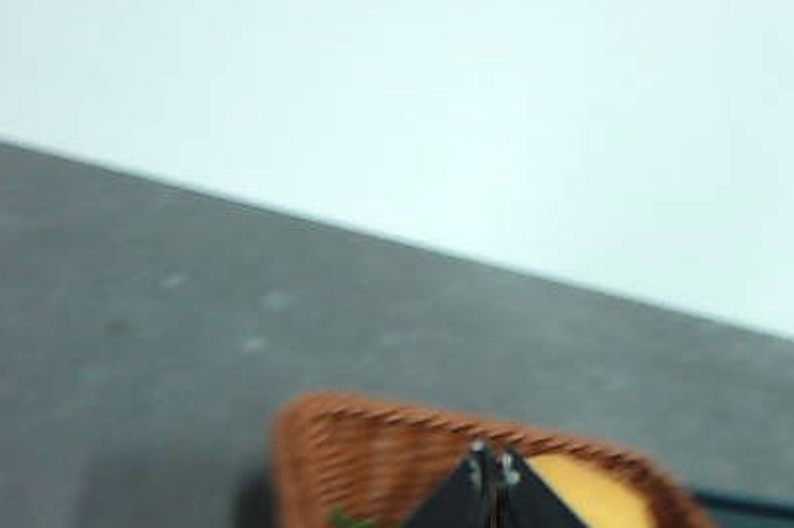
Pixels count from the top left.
State whether the wicker basket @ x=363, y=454 appears left or right of the gripper. left
